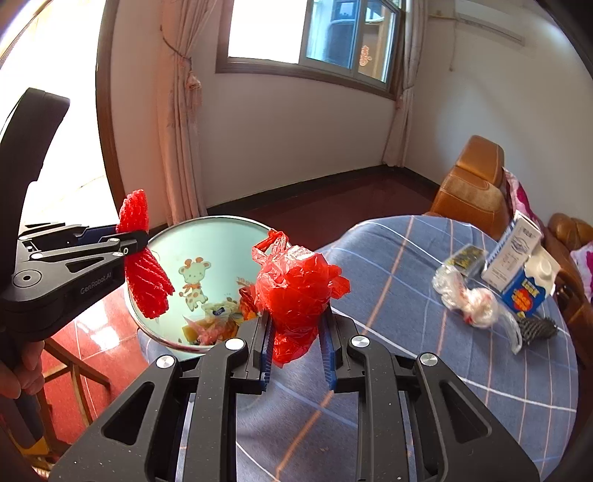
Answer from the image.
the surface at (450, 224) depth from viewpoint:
38.6 centimeters.
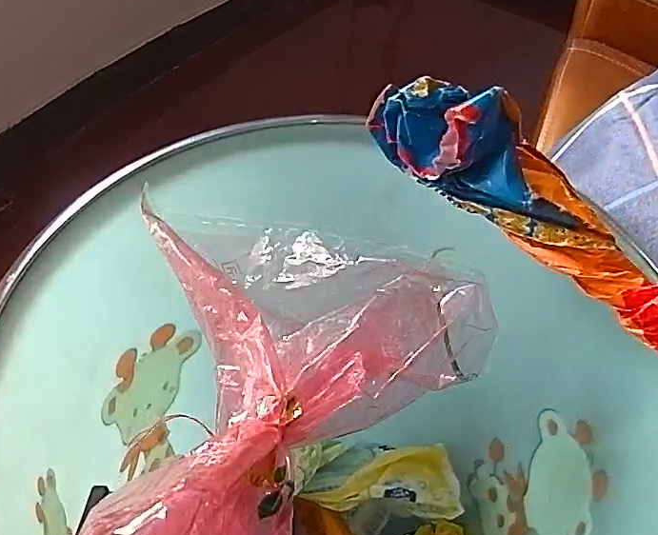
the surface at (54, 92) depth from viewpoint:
110.4 centimeters.
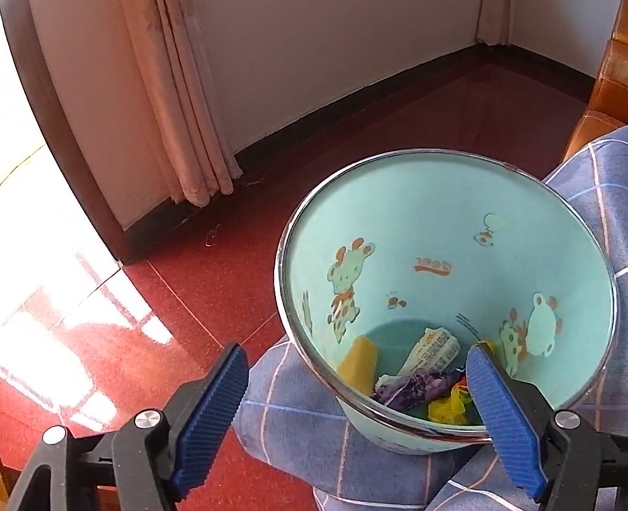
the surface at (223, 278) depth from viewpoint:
96.2 centimeters.
